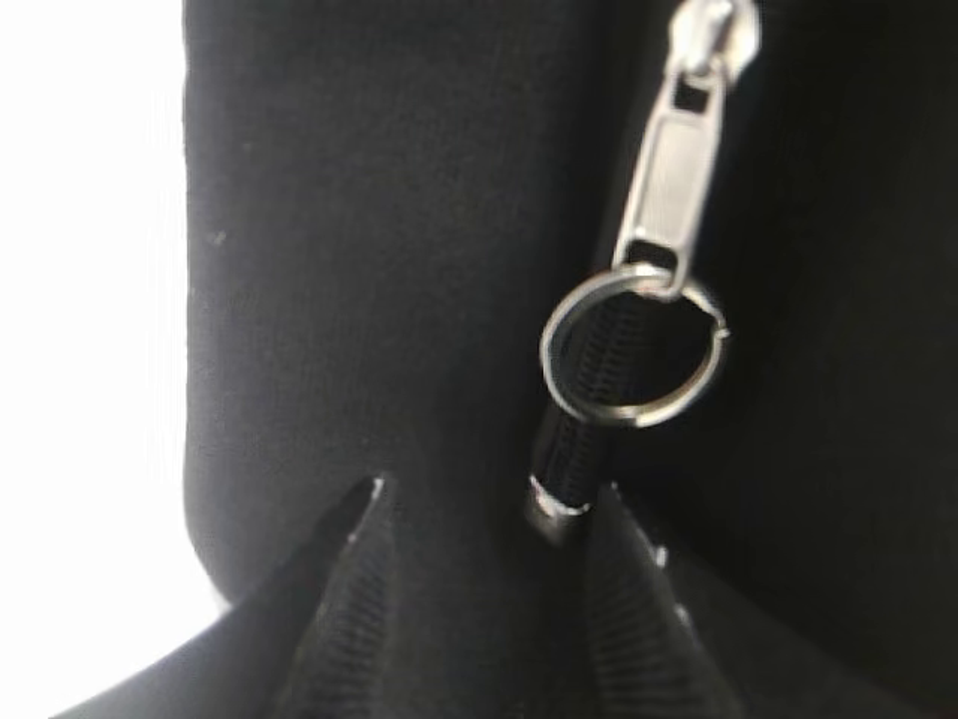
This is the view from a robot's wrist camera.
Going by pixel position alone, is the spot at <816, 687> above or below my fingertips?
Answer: In the image, the spot at <816, 687> is below the fingertips.
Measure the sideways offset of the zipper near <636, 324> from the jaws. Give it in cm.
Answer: Approximately 1.9 centimeters to the right.
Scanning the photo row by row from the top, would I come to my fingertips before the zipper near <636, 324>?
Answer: No.
